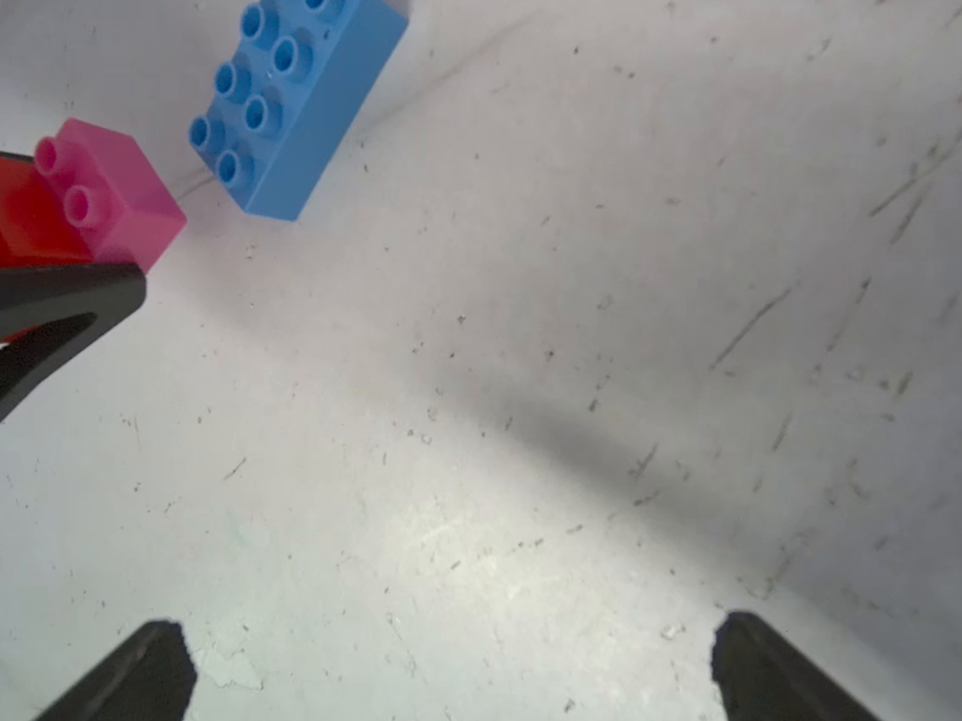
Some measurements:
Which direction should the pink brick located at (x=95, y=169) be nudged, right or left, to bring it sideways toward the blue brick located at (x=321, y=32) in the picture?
Right
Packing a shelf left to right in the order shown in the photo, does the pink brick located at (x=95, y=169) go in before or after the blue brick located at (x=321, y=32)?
Before
